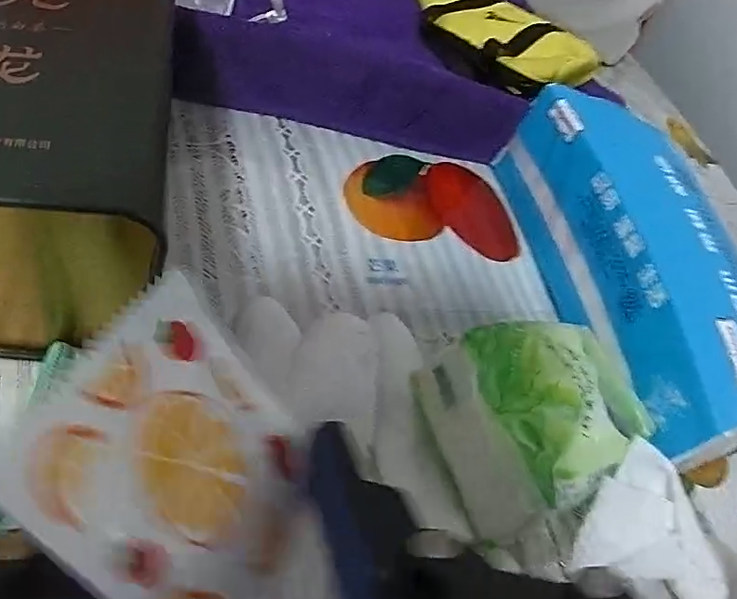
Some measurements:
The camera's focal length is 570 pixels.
Find a purple towel. Give the pixel, then the depth in centimeters.

<325, 56>, 20.3 centimetres

Farther one, the yellow pouch or the spot at pixel <552, 412>?

The yellow pouch.

